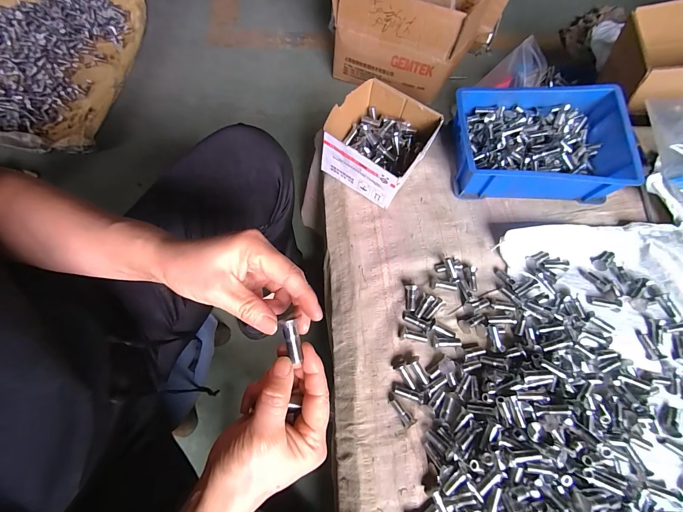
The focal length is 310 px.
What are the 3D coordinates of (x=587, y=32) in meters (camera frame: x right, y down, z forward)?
(0.986, -0.895, 1.250)

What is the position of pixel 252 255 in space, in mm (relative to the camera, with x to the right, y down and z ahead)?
(-66, 0, 232)

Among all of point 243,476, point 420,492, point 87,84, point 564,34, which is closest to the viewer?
point 243,476

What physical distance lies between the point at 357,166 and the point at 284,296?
0.840 feet

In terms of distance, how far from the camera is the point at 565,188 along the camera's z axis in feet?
1.590

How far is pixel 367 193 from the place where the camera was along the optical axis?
492 mm

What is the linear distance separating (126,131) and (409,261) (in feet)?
2.913

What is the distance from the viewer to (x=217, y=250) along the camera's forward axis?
0.749 ft

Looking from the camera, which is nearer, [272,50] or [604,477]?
[604,477]

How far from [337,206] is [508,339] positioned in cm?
31.1

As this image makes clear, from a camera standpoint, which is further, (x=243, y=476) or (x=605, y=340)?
(x=605, y=340)

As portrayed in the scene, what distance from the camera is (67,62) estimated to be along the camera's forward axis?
3.297ft

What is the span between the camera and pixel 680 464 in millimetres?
382

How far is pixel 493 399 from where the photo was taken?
37.6 centimetres

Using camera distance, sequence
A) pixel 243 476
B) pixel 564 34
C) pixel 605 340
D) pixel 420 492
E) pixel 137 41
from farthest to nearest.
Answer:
1. pixel 564 34
2. pixel 137 41
3. pixel 605 340
4. pixel 420 492
5. pixel 243 476

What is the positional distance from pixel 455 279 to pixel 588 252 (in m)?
0.238

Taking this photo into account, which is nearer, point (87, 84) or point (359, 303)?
point (359, 303)

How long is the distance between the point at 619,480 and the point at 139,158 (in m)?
1.153

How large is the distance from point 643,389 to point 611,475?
4.81 inches

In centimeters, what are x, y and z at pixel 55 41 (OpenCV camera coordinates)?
(-93.8, -70.3, 102.4)

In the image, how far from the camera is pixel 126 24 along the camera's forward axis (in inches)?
42.88

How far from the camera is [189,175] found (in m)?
0.384

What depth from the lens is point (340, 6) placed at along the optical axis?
87.4 centimetres
